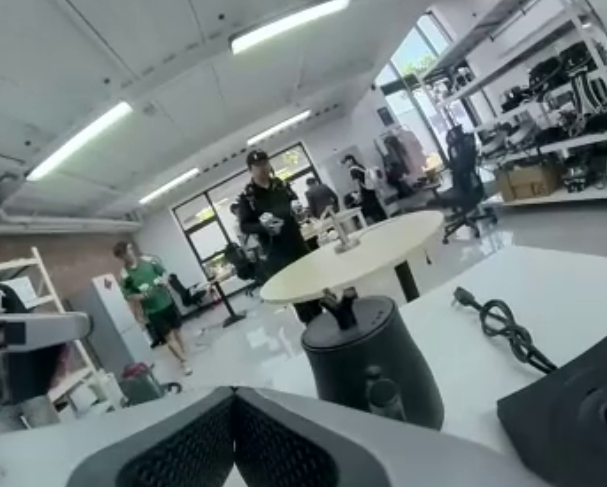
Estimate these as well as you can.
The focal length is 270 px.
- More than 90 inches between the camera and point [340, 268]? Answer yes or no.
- No
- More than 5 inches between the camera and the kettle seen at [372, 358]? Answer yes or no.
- Yes
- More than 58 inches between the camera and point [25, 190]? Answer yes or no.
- Yes
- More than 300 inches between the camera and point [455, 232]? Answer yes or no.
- No
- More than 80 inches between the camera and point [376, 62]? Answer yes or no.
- Yes
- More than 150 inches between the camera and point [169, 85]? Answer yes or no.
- No
